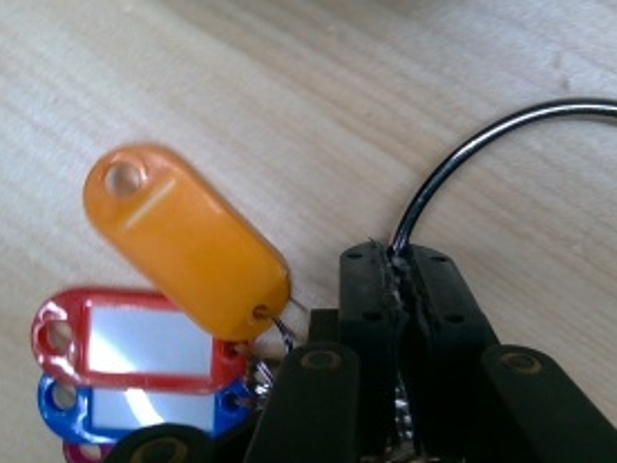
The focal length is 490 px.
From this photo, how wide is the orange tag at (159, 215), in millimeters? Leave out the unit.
23
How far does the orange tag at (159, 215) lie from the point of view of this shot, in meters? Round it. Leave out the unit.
0.10
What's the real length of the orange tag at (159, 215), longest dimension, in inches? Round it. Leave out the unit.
2
